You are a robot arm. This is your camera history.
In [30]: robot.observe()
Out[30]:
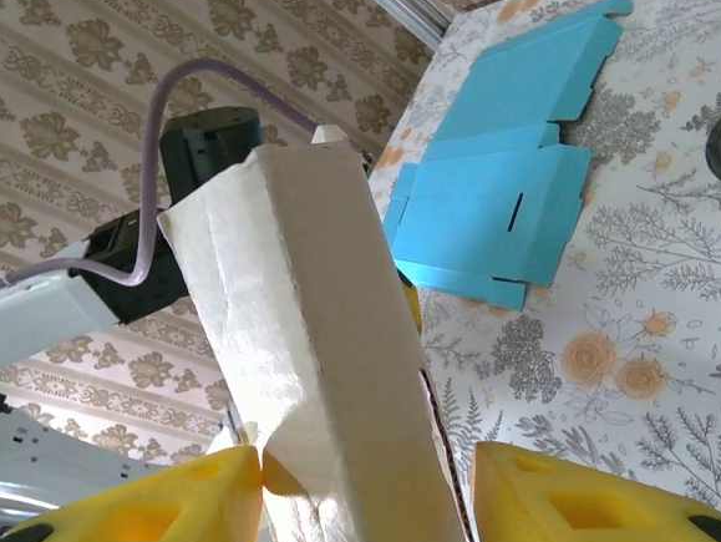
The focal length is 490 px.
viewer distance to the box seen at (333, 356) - 83 mm
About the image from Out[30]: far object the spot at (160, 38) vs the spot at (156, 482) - The spot at (160, 38)
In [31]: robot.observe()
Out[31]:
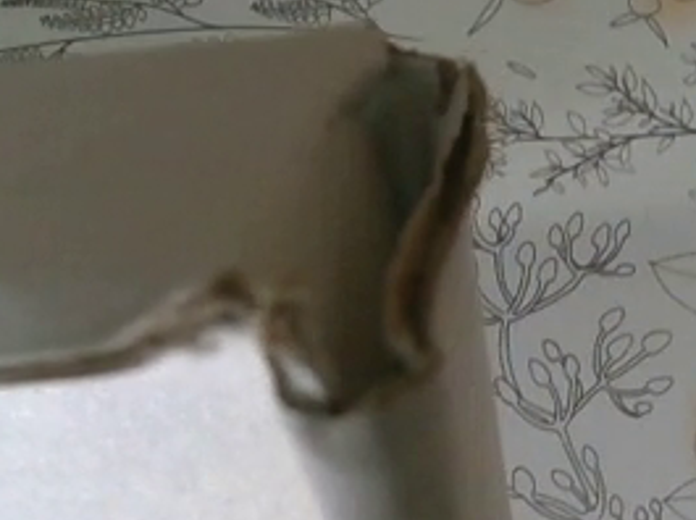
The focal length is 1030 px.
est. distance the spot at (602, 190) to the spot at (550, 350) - 33 mm
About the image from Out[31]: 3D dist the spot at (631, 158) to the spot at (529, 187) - 21 mm
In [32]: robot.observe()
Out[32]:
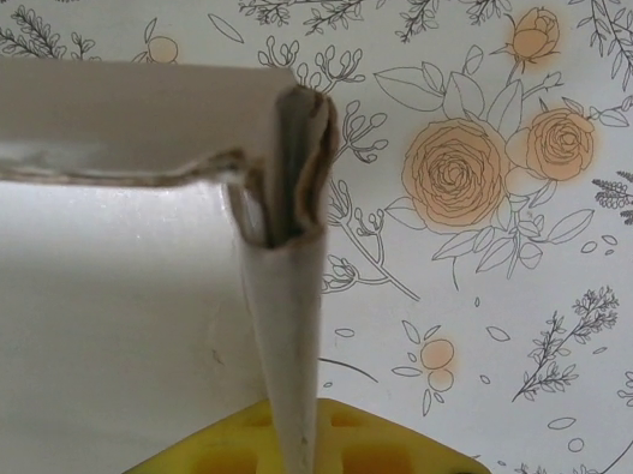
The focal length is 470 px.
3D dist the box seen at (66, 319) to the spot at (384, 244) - 103 mm
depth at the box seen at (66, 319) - 125 mm
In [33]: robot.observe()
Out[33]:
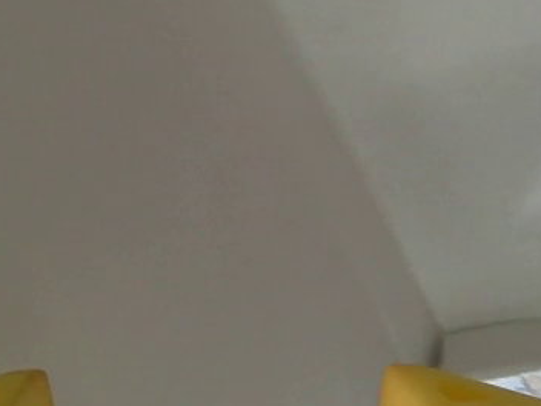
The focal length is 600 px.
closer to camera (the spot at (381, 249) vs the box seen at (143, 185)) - The box seen at (143, 185)
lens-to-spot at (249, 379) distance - 184 mm
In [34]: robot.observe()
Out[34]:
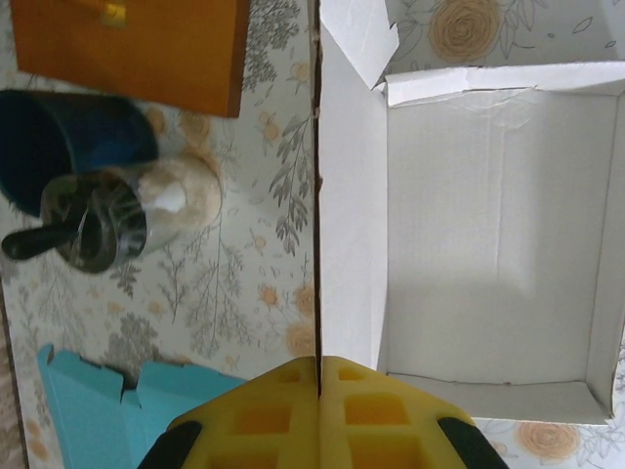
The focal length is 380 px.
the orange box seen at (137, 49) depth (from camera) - 282 mm
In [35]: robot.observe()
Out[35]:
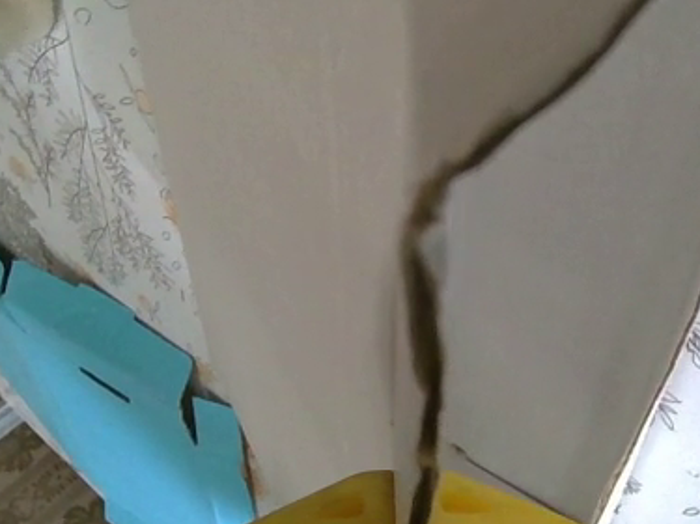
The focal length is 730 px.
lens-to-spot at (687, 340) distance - 154 mm
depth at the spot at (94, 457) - 518 mm
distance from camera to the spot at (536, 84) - 129 mm
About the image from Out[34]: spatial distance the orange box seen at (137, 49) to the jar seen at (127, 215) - 141 mm
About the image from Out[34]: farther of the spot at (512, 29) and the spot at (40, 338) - The spot at (40, 338)
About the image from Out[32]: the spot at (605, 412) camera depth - 184 mm
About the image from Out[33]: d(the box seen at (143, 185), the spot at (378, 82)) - 122 mm
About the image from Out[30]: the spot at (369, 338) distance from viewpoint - 89 mm
